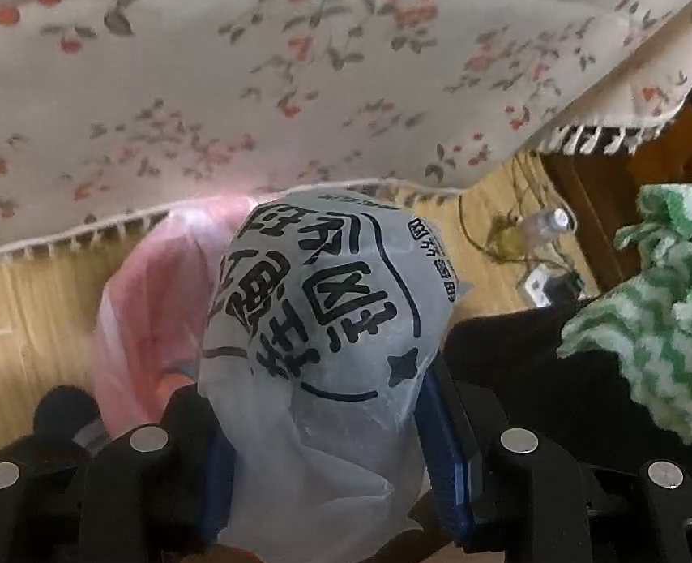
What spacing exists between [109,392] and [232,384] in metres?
0.321

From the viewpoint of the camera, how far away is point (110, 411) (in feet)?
1.153

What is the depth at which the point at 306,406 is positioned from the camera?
0.315 feet

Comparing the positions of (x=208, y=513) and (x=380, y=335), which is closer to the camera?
(x=208, y=513)

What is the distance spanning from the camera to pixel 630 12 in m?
0.302

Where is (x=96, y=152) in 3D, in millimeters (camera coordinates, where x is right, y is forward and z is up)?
(-164, 291, 82)

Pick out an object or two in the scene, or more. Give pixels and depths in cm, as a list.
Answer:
- printed plastic wrapper (330, 323): 10.2 cm

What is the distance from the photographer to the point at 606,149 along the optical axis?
444 millimetres

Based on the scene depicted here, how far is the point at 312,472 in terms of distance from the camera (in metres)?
0.087

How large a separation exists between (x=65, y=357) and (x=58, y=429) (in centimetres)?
10.8

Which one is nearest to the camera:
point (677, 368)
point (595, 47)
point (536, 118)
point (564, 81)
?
point (677, 368)

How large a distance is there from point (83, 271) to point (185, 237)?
310 mm

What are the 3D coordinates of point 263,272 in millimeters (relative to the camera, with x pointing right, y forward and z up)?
(-17, 102, 2)

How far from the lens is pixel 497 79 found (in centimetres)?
36.8

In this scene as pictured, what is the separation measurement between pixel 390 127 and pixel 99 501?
382mm

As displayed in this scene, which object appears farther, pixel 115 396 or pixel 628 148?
pixel 628 148

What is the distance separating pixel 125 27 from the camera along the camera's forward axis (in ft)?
0.633

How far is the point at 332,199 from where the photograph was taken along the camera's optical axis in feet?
0.381
